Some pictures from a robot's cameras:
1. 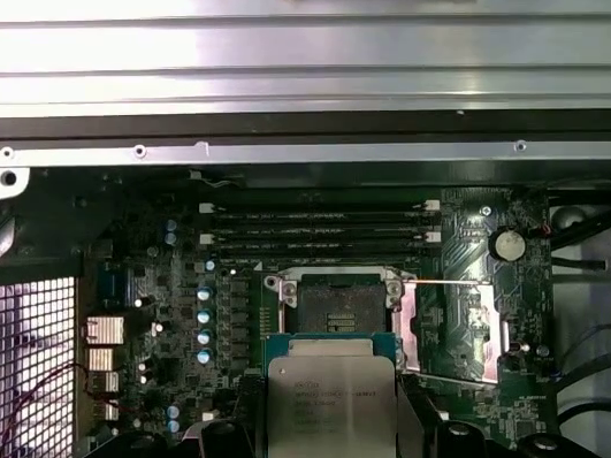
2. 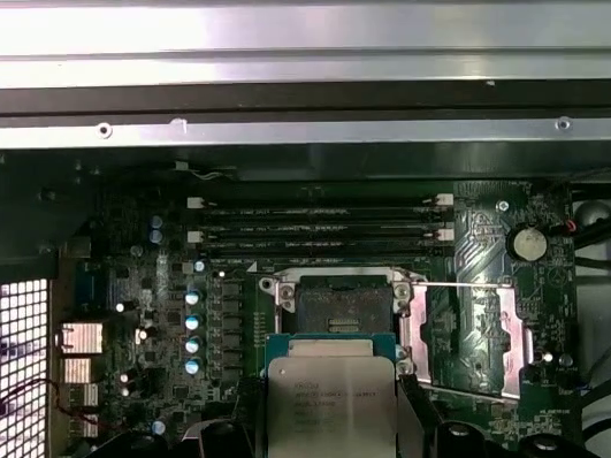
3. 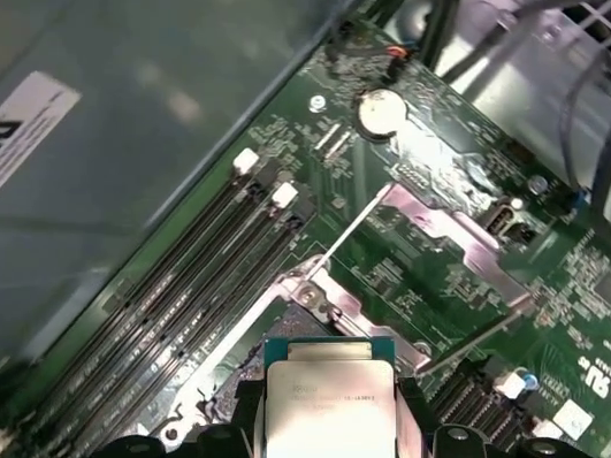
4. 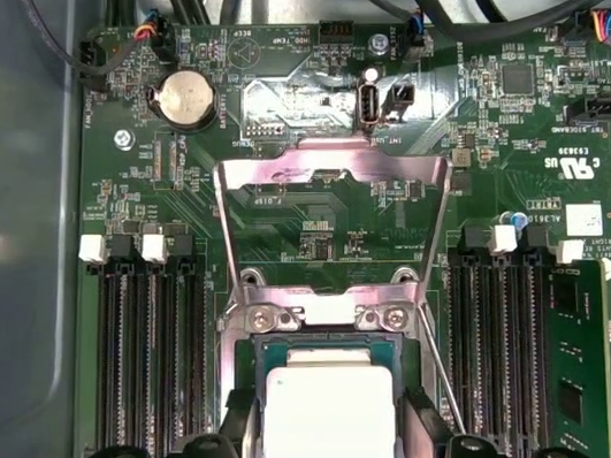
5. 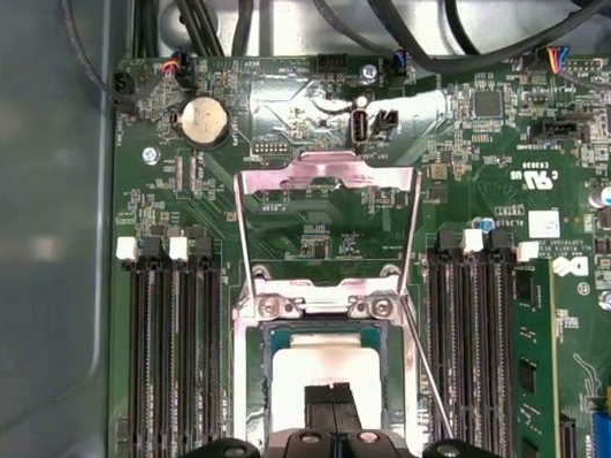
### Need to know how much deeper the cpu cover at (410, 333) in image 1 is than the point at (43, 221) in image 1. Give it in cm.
9.5 cm

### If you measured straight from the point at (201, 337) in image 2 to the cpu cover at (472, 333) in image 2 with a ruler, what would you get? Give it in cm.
16.5 cm

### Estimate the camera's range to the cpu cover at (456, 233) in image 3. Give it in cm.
19.2 cm

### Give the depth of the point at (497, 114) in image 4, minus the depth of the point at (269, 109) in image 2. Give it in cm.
3.2 cm

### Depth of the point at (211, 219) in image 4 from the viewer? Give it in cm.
16.6 cm

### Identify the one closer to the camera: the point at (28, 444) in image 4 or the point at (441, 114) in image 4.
The point at (28, 444) in image 4

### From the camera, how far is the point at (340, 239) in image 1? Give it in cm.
31.0 cm

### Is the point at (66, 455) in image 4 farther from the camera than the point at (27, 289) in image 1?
Nope

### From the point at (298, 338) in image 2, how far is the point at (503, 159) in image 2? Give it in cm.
14.3 cm

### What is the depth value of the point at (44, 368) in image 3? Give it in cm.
19.3 cm

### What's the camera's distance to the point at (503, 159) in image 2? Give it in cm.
22.8 cm

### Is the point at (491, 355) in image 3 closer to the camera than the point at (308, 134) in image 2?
Nope

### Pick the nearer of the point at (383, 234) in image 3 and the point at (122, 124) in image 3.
The point at (122, 124) in image 3

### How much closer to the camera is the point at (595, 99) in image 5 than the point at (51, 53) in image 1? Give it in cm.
13.8 cm

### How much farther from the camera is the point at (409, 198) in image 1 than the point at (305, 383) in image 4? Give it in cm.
15.7 cm

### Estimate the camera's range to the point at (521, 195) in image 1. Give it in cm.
31.0 cm

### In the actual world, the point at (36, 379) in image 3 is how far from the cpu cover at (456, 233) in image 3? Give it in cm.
18.8 cm

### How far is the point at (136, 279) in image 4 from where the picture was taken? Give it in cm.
16.0 cm

